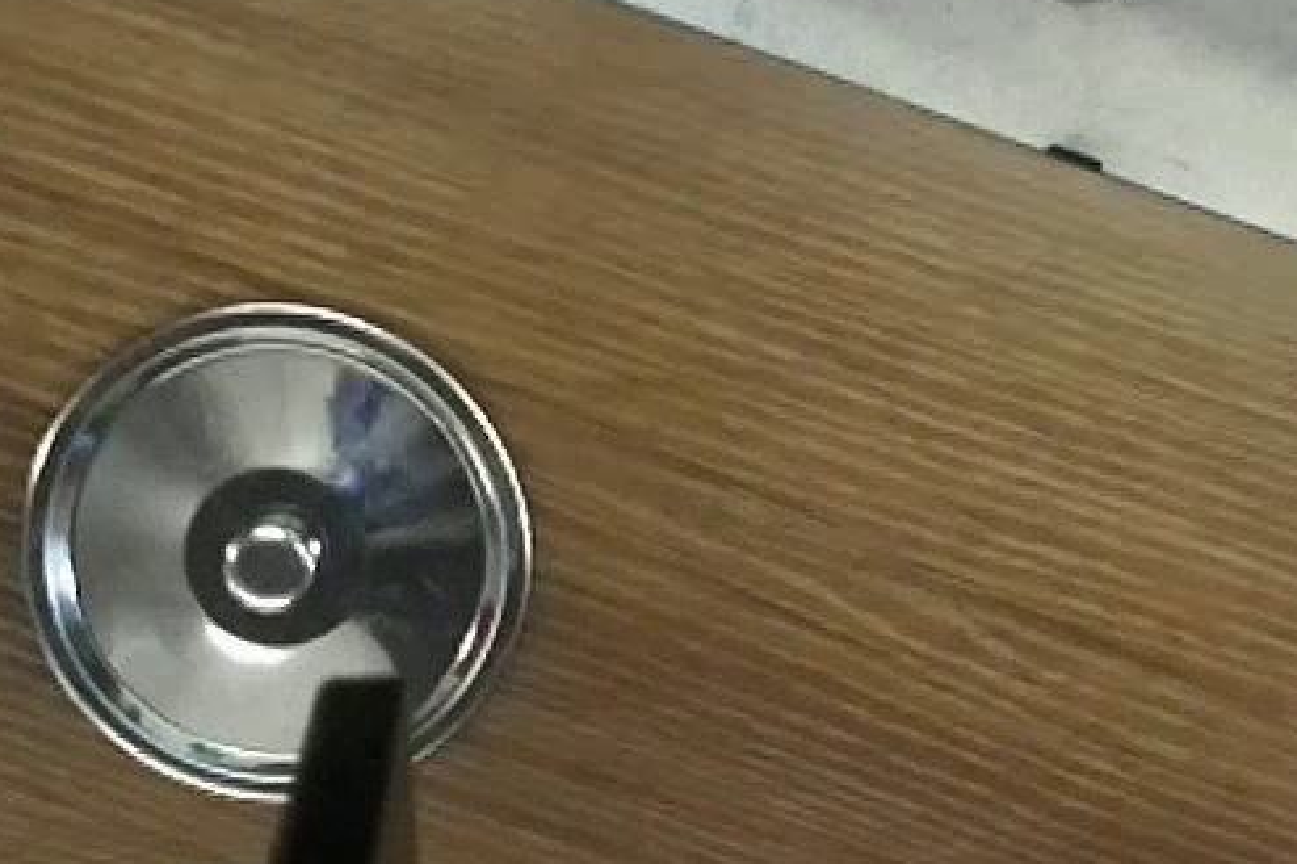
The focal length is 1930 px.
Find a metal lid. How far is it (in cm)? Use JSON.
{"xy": [271, 523], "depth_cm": 39.0}
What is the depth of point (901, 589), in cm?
39.9
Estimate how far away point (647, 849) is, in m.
0.409
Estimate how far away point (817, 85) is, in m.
0.384
